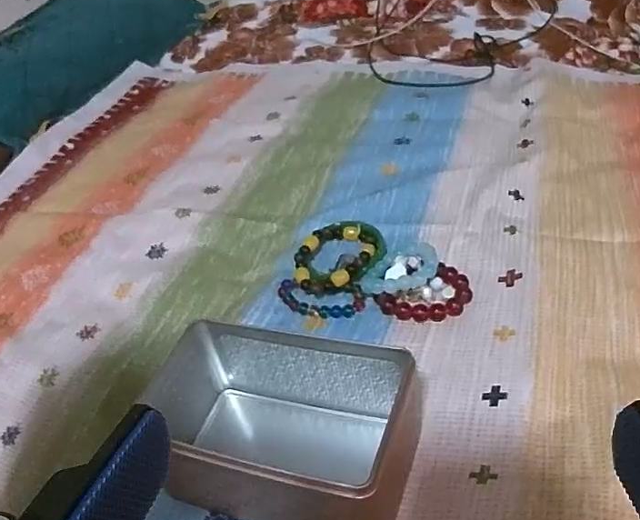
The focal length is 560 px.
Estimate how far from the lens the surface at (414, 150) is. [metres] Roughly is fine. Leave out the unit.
0.61
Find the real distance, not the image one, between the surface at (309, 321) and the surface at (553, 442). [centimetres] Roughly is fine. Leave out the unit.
20
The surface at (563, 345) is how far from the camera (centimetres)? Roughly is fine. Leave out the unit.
35
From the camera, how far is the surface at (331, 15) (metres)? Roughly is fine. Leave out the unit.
1.02
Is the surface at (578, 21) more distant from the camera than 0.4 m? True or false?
true
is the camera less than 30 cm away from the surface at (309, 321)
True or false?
false
